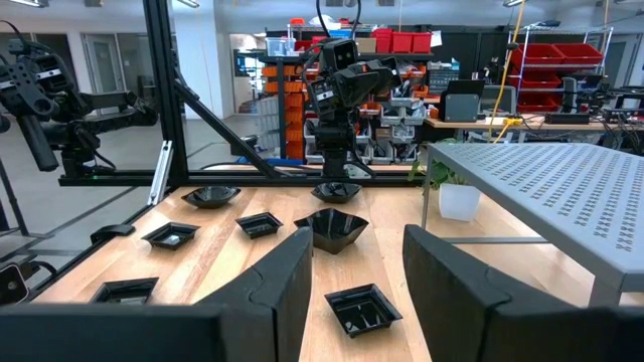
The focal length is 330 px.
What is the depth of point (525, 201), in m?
0.253
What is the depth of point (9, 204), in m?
2.432
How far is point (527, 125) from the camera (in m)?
2.174
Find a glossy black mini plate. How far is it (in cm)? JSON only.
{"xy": [365, 312], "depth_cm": 34.4}
